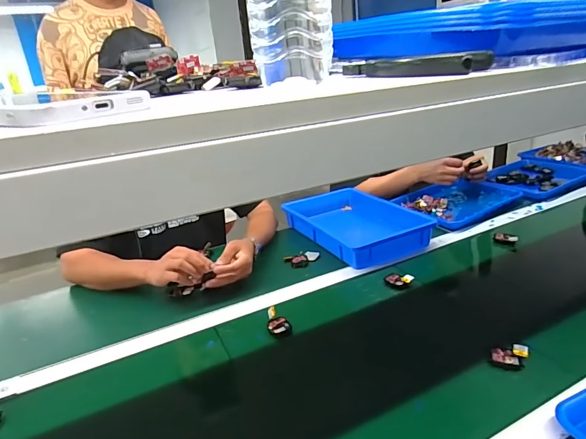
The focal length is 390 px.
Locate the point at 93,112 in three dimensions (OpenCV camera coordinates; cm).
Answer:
(-11.4, -6.1, 22.3)

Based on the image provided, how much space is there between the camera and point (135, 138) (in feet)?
0.668

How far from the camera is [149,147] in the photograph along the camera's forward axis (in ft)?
0.681

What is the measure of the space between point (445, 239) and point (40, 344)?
37.07 inches

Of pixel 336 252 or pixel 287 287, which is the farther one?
pixel 336 252

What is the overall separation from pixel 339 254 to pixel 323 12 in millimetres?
618

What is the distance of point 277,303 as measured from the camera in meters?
0.743

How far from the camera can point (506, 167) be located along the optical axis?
143.1 centimetres

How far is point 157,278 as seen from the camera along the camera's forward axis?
0.775 m

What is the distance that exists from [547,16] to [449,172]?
0.837 m

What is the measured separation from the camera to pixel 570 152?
142.2cm

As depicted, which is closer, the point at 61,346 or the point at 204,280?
the point at 204,280

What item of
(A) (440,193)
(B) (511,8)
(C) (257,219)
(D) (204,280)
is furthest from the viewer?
(A) (440,193)

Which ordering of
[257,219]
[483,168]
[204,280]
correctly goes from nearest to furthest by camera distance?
1. [204,280]
2. [257,219]
3. [483,168]

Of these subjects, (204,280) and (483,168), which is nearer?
(204,280)

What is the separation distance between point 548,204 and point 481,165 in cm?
20.9

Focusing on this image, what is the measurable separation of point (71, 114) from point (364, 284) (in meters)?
0.670

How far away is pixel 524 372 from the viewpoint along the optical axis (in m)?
0.563

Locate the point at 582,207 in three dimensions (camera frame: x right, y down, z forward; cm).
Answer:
(130.5, -5.5, 176.8)

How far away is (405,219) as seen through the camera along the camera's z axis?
972 millimetres

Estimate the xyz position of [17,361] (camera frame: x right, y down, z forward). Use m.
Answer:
(-0.574, 0.296, 0.817)

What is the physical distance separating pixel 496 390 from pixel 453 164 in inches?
28.47

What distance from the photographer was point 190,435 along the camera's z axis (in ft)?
3.497
